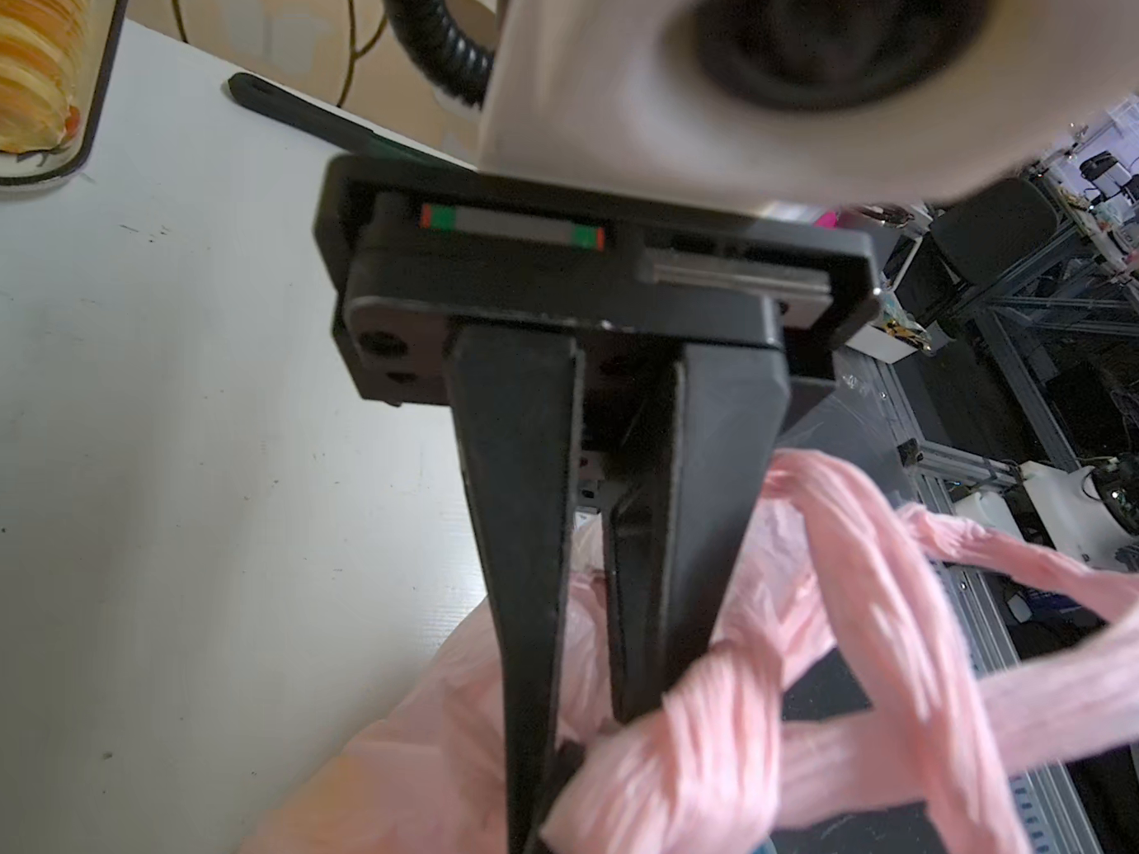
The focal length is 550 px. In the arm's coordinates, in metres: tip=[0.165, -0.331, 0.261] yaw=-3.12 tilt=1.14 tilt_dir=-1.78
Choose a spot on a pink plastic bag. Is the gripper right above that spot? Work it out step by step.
Pink plastic bag: pixel (646, 822)
Spot straight below the gripper: (592, 778)
Gap right in the picture ≈ -0.006 m (measured parallel to the ground, though from here the point appears right of the landing spot)
Gap up in the picture ≈ -0.008 m
Picture right, in the arm's axes = (cos(yaw), sin(yaw)) = (cos(-3.12), sin(-3.12)) = (-1.000, -0.022)
Picture up, in the arm's axes = (-sin(yaw), cos(yaw)) = (0.022, -1.000)
Move = gap right · picture right + gap up · picture up = -0.006 · (-1.000, -0.022) + (-0.008) · (0.022, -1.000) = (0.006, 0.008) m
Target = tip + move = (0.165, -0.331) + (0.006, 0.008) = (0.171, -0.323) m
Length of the move = √(0.006² + 0.008²) = 0.010 m
Lined up (within 0.02 m)? 0.010 < 0.02, so yes
